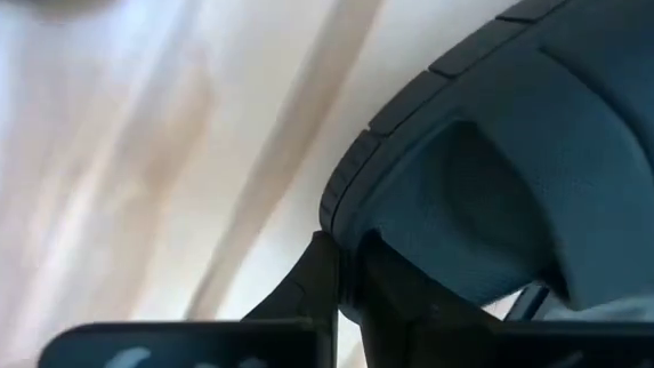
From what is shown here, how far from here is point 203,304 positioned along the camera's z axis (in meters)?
0.168

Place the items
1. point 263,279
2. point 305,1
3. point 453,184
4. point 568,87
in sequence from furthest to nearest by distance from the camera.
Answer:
point 263,279 → point 305,1 → point 453,184 → point 568,87

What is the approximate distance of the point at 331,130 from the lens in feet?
0.516

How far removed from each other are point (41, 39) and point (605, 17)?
0.581 ft

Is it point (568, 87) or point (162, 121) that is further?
point (162, 121)

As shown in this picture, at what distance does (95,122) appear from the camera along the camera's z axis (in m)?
0.139

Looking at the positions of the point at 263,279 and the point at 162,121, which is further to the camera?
the point at 263,279

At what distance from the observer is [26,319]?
0.512 ft

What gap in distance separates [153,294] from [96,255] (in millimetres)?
29

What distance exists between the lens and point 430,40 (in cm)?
15.5

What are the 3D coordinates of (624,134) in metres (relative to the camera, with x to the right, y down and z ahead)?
(0.077, -0.013, 0.097)

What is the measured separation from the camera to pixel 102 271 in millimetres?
156

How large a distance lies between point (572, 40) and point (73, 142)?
169 mm

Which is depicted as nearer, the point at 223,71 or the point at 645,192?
the point at 645,192

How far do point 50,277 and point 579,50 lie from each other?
20.5cm

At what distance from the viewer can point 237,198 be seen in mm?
158

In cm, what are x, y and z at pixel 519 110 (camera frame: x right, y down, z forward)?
(5.0, -1.9, 9.7)

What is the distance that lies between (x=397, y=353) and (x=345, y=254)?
1.20 inches

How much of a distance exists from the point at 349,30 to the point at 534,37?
7.1 centimetres

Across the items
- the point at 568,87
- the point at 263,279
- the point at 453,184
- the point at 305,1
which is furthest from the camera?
the point at 263,279

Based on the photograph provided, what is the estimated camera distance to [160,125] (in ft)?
0.473

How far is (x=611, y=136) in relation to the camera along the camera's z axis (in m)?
0.097

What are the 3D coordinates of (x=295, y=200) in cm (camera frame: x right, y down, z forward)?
(-1.4, 0.7, 16.3)
